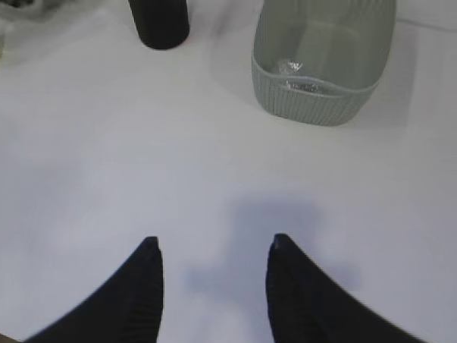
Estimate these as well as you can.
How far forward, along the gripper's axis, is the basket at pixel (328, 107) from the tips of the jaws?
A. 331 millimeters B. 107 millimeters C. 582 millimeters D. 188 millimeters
A
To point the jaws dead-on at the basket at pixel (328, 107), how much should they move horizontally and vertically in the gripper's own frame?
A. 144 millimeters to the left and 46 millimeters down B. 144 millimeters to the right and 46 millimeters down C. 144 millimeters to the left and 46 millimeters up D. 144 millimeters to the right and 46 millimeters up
B
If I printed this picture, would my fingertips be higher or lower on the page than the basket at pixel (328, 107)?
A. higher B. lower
B
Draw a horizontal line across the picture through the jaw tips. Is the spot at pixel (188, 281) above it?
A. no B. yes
A
